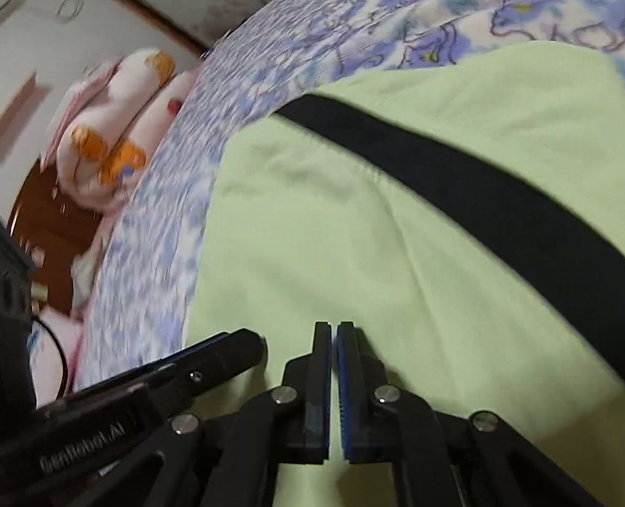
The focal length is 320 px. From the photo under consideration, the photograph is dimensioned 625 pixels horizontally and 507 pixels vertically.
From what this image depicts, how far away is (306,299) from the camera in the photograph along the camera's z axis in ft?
0.474

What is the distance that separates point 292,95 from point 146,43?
2130mm

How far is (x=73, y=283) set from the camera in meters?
0.993

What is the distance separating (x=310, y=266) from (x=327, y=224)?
0.072ft

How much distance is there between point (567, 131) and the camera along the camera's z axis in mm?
84

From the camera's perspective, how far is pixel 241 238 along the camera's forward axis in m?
0.192

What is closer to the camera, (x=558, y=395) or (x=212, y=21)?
(x=558, y=395)

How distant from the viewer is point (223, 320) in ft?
0.588

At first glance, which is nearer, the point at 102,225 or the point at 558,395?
the point at 558,395

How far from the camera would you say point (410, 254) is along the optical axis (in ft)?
0.400

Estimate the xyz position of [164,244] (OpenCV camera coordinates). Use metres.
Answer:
(-0.235, -0.012, 0.470)

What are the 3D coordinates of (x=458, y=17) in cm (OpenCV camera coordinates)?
(12.1, -20.0, 19.4)

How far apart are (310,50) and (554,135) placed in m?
0.402

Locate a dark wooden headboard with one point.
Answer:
(54, 222)

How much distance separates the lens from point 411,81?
15.1cm

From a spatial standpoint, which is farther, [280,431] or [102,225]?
[102,225]

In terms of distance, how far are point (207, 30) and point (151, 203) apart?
1867 millimetres

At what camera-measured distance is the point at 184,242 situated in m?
0.409
